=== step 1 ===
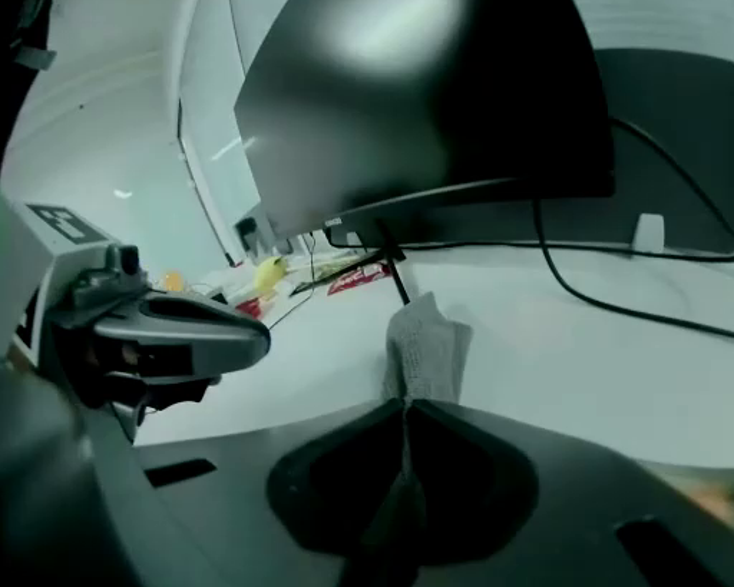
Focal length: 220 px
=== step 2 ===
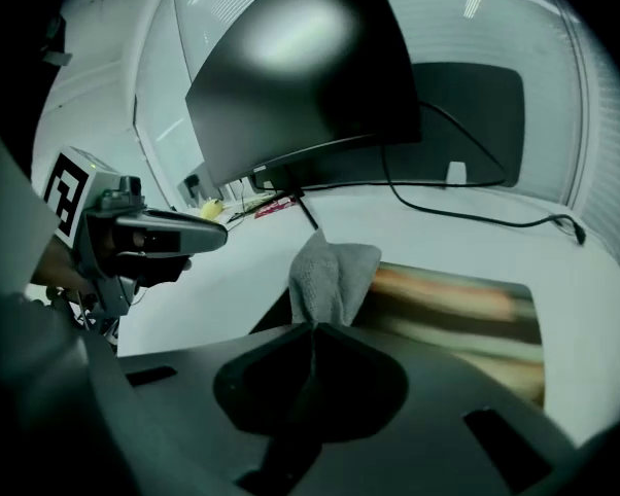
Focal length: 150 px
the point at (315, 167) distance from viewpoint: 42.1 cm
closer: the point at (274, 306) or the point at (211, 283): the point at (274, 306)
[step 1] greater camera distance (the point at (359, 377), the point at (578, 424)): the point at (359, 377)
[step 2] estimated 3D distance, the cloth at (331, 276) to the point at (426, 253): 11.4 cm
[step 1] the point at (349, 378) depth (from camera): 19.4 cm
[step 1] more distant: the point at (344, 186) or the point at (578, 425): the point at (344, 186)
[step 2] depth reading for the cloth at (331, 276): 14.4 cm
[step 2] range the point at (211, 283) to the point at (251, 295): 9.8 cm
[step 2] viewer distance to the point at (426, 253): 15.1 cm
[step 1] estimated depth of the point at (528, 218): 24.6 cm
